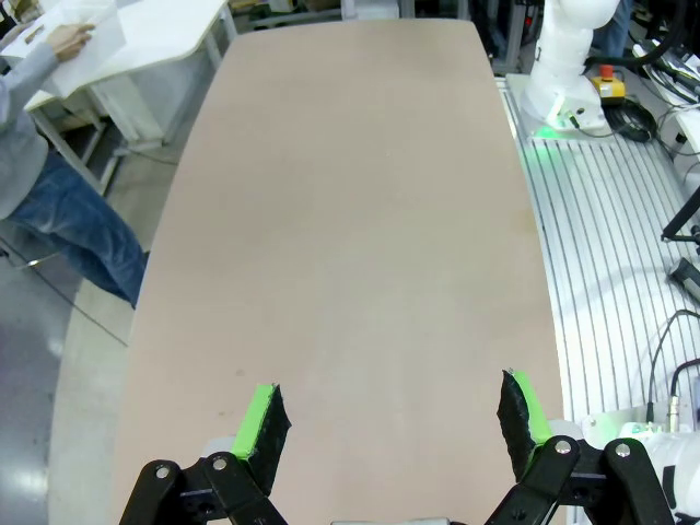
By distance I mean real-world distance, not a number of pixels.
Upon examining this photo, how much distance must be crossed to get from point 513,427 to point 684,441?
0.452 m

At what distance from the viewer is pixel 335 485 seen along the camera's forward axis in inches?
16.61

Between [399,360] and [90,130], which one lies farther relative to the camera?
[90,130]

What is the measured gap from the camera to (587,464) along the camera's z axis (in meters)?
0.089

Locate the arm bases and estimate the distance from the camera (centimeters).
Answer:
(548,123), 78.6 centimeters

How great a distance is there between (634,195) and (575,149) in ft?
0.561

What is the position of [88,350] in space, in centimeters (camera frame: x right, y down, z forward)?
(-125.2, 31.3, 151.5)

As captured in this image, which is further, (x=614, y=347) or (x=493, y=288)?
(x=614, y=347)

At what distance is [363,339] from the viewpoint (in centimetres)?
49.6

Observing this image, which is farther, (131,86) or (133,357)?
(131,86)

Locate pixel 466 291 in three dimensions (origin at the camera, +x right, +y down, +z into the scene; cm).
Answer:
(14.3, 1.2, 51.2)

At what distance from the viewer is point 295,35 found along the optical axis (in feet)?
2.707

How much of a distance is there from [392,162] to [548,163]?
0.388m

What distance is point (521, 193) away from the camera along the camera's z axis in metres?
0.572

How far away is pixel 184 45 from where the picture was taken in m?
0.889

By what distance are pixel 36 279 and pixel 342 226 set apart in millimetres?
2148

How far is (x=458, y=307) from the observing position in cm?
50.3

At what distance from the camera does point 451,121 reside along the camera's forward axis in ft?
2.131
